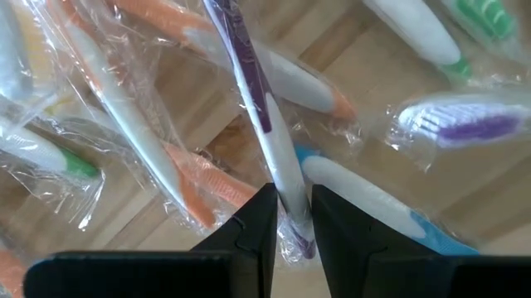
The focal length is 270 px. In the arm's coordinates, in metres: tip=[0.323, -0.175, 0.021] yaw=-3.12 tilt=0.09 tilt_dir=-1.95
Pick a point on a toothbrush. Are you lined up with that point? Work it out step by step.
Toothbrush: pixel (280, 173)
Going straight down, the gripper lands at: (292, 198)
Error right in the image ~ -0.006 m
Error up in the image ~ 0.016 m
Image right, in the arm's axes = (cos(yaw), sin(yaw)) = (cos(-3.12), sin(-3.12)) = (-1.000, -0.022)
Image up, in the arm's axes = (-sin(yaw), cos(yaw)) = (0.022, -1.000)
Move = error right * image right + error up * image up = -0.006 * (-1.000, -0.022) + 0.016 * (0.022, -1.000) = (0.006, -0.016) m
Target = tip + move = (0.323, -0.175) + (0.006, -0.016) = (0.329, -0.191) m
Distance to move = sqrt(0.006**2 + (-0.016)**2) = 0.017 m
Lined up (within 0.02 m)? 0.017 < 0.02, so yes
